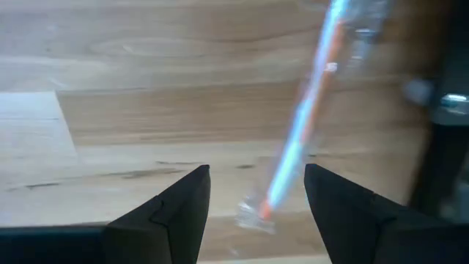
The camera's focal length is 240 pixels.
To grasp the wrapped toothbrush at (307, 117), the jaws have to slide right.
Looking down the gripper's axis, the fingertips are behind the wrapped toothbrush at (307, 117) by 3 cm.
